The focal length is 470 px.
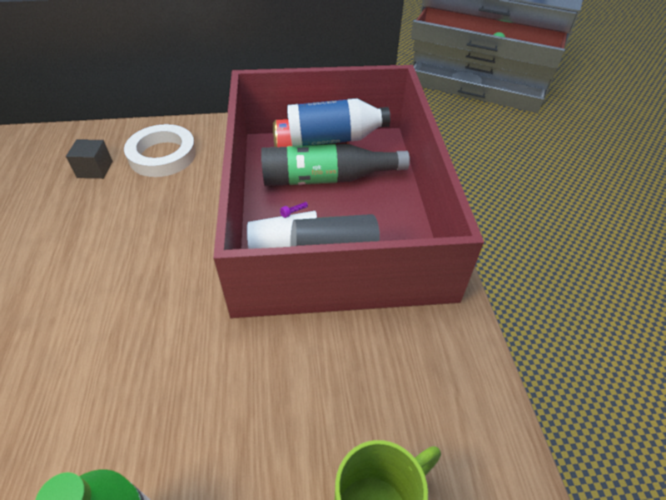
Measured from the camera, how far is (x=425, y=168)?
70.6 cm

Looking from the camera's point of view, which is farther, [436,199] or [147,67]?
[147,67]

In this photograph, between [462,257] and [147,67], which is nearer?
[462,257]

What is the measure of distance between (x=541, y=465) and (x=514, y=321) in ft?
3.127

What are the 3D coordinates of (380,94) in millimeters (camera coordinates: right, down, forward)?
(83, -269, 810)

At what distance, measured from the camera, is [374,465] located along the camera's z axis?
1.439ft

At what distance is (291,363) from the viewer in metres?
0.555

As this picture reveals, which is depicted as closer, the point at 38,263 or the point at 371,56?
the point at 38,263

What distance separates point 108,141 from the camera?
2.731ft

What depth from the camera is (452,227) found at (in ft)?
1.965

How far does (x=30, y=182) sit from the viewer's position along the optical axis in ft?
2.489

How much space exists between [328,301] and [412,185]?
280mm

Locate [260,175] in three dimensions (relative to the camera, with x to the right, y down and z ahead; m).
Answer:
(-0.120, -0.123, 0.773)

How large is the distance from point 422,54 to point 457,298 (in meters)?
1.861

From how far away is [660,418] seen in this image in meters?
1.196

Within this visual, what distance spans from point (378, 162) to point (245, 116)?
25.8cm

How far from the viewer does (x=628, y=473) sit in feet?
3.635
